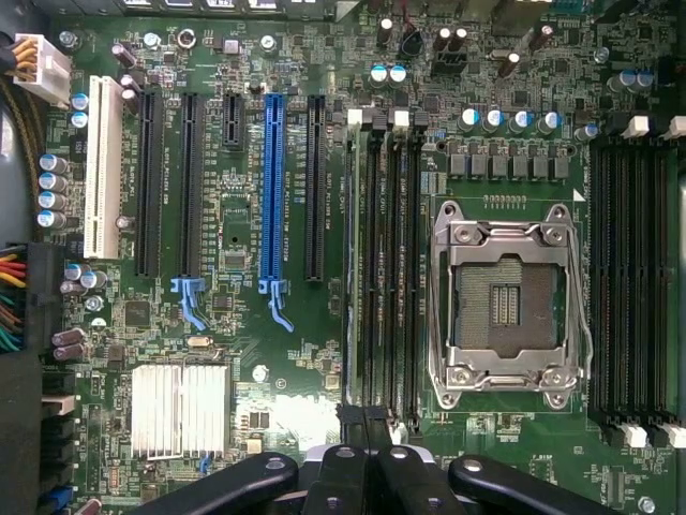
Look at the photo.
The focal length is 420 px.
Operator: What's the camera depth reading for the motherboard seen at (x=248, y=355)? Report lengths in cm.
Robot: approximately 21.0 cm
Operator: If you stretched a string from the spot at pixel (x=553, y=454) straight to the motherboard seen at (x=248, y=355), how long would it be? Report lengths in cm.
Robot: approximately 16.3 cm
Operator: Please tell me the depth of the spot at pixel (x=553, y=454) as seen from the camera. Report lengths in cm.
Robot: approximately 21.2 cm
